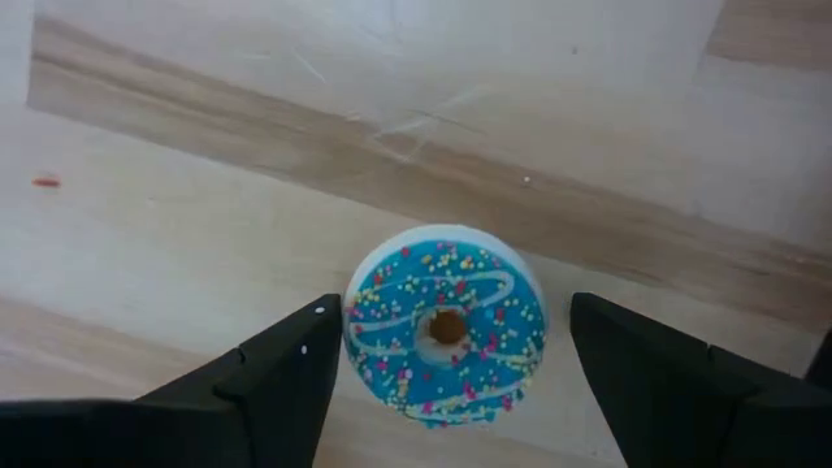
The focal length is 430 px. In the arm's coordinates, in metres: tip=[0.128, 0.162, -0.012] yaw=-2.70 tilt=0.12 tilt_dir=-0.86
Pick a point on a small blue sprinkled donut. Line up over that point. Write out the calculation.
Small blue sprinkled donut: pixel (445, 326)
Spot straight below the gripper: (457, 309)
Gap right in the image ≈ -0.003 m
Gap up in the image ≈ 0.001 m
Image right, in the arm's axes = (cos(yaw), sin(yaw)) = (cos(-2.70), sin(-2.70)) = (-0.904, -0.427)
Image up, in the arm's axes = (-sin(yaw), cos(yaw)) = (0.427, -0.904)
Move = gap right * image right + gap up * image up = -0.003 * (-0.904, -0.427) + 0.001 * (0.427, -0.904) = (0.003, 0.000) m
New position = tip + move = (0.128, 0.162) + (0.003, 0.000) = (0.131, 0.162) m
Distance to move = sqrt(0.003^2 + 0.000^2) = 0.003 m
Lined up before moving (within 0.02 m)? 0.003 < 0.02, so yes
